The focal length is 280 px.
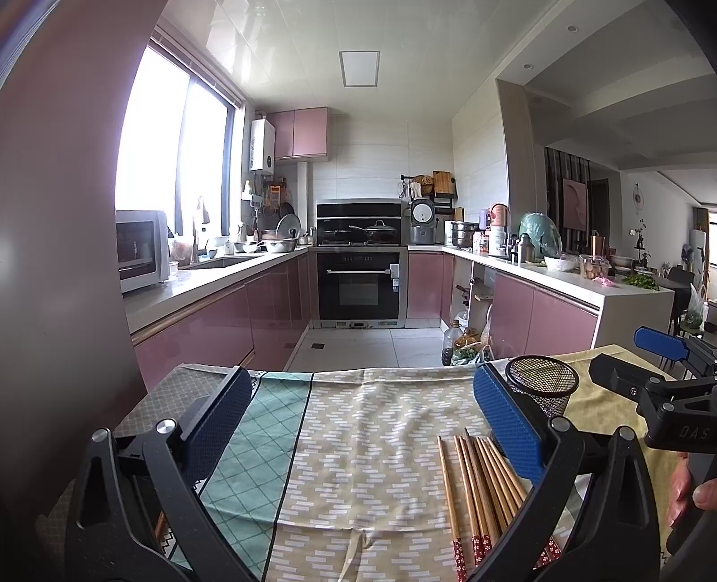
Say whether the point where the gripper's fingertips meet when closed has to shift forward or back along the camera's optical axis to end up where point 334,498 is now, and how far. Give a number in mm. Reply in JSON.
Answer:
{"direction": "forward", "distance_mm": 76}

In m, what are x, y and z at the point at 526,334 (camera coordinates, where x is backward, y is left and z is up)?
(-1.090, -0.751, -0.207)

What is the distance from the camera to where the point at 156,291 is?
26.64 inches

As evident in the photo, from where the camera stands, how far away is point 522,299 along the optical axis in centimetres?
113.5

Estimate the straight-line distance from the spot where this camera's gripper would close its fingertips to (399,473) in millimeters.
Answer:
196

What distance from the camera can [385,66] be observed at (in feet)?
5.49

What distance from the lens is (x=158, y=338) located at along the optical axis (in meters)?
0.54

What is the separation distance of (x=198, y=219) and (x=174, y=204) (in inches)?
15.40

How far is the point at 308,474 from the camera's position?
0.24m

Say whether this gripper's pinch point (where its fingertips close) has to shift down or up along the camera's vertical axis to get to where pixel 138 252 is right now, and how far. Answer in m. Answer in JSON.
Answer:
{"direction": "up", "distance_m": 0.148}

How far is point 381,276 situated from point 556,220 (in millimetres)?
2598

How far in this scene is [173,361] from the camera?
59.6 cm

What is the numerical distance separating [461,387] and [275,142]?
9.654 feet

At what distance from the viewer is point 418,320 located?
264.4cm

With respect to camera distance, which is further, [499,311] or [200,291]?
[499,311]

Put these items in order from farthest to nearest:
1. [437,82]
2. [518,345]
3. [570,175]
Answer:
[570,175] > [437,82] > [518,345]

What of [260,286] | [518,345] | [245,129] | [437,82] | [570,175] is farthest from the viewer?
[570,175]

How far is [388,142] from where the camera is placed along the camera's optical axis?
277.5cm

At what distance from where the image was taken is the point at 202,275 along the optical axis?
3.124 ft

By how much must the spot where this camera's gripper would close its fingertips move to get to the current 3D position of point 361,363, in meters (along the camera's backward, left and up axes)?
(-1.867, 0.002, -0.516)

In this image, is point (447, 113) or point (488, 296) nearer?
point (488, 296)

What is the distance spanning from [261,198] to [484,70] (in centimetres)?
235.0

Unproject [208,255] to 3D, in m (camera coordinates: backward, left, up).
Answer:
(-1.596, 1.002, 0.216)

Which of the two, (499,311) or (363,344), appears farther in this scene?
(363,344)

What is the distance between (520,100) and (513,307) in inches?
66.59

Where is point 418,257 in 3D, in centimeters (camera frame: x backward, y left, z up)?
(-249.2, -52.3, 29.2)

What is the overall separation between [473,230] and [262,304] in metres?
1.72
